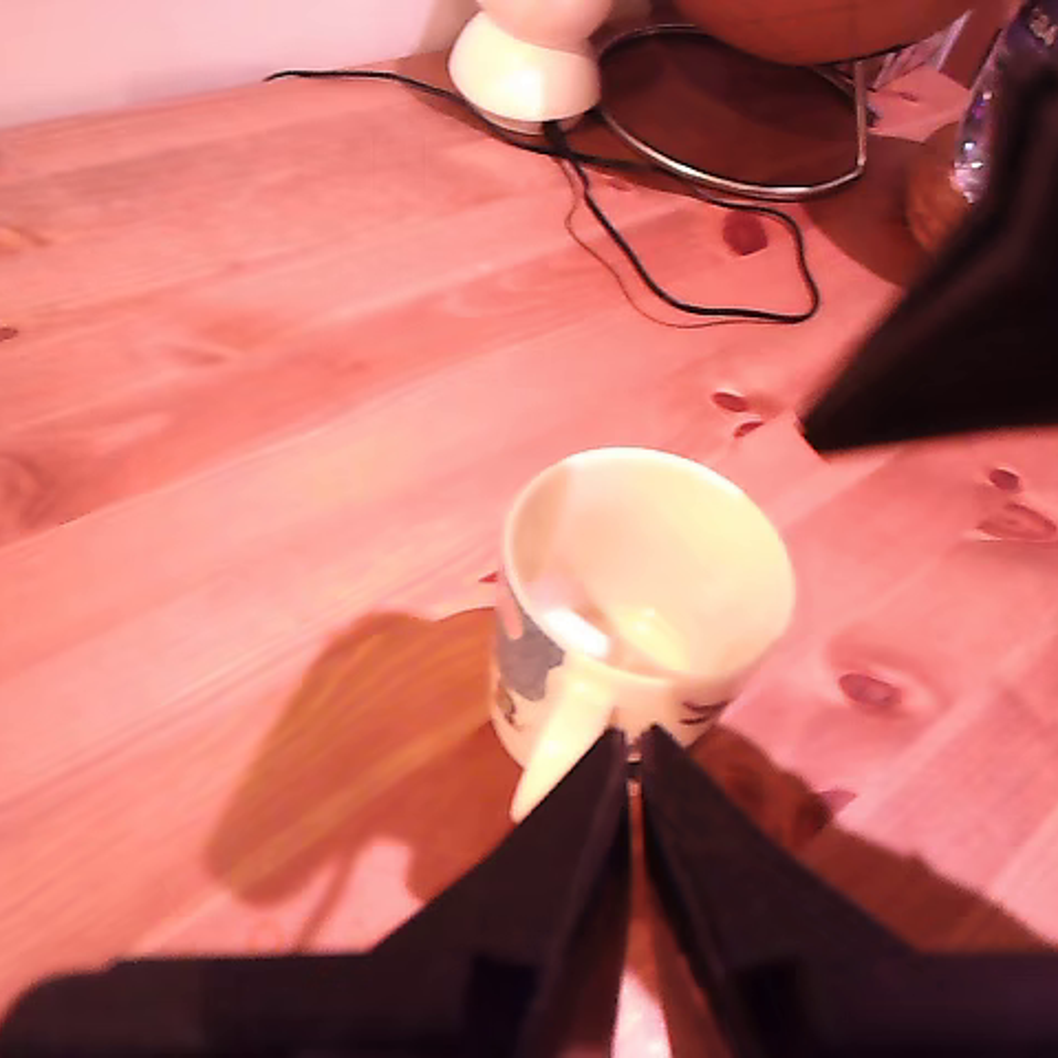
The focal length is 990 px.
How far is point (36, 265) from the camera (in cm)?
40.8
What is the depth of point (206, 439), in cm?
37.1
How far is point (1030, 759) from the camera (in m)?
0.363
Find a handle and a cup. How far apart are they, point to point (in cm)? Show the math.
Handle: at (580, 717), depth ≈ 25.9 cm
Cup: at (644, 585), depth ≈ 33.3 cm
Difference in the image plane ≈ 3.7 cm
Depth difference = 33.3 − 25.9 = 7.4 cm
Total distance = √(difference in the image plane² + depth difference²) = √(3.7² + 7.4²) = 8.3 cm
